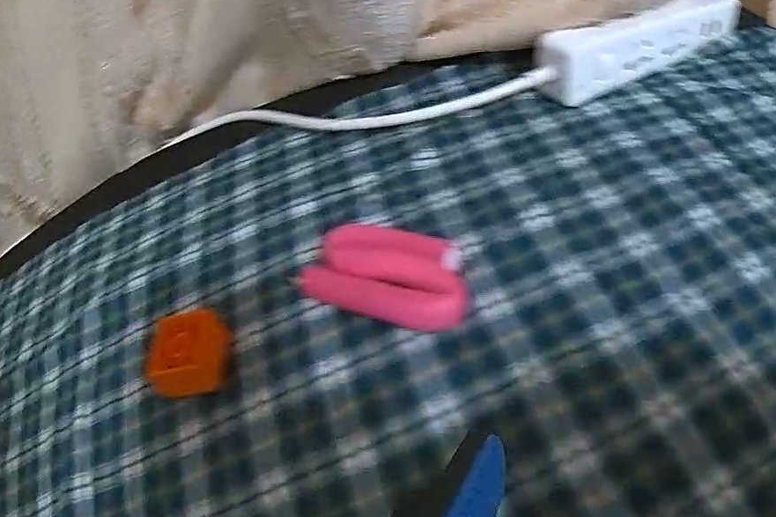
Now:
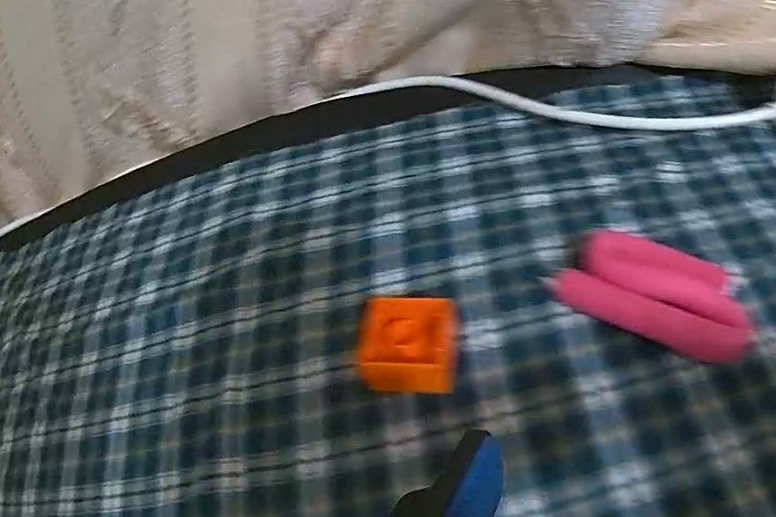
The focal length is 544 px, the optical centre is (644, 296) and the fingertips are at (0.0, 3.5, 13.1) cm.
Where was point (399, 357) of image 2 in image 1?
[172, 365]
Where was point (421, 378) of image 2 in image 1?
[189, 380]
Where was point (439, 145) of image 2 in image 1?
[235, 176]
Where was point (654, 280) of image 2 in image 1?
[379, 263]
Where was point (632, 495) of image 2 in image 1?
[356, 463]
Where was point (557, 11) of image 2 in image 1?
[320, 30]
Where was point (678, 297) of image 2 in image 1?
[395, 274]
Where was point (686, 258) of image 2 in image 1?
[416, 237]
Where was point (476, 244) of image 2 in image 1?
[253, 258]
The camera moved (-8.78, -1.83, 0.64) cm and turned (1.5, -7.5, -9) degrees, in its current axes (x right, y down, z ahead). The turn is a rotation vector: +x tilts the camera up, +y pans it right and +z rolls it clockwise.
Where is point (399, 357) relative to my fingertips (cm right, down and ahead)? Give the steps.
In image 1: (172, 365)
Lens distortion: too large to triangulate
Estimated depth ≈ 18.1 cm
Right of the camera ≈ -8.8 cm
Down from the camera ≈ 2.2 cm
From the fingertips = (right, down, depth) - fingertips = (-8.8, 2.2, 18.1) - (0.0, 3.5, 13.1) = (-8.8, -1.3, 5.0) cm
Between the fingers? no
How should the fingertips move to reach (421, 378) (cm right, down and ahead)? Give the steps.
In image 1: (189, 380)
Lens distortion: too large to triangulate
Estimated depth ≈ 18.5 cm
Right of the camera ≈ -8.1 cm
Down from the camera ≈ 3.0 cm
From the fingertips = (right, down, depth) - fingertips = (-8.1, 3.0, 18.5) - (0.0, 3.5, 13.1) = (-8.1, -0.5, 5.4) cm
Between the fingers? no
